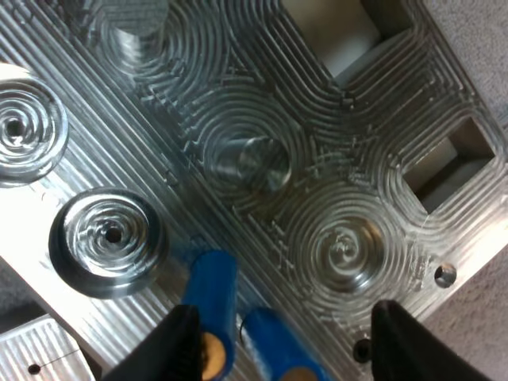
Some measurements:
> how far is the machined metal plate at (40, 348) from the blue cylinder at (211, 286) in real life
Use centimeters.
9.1
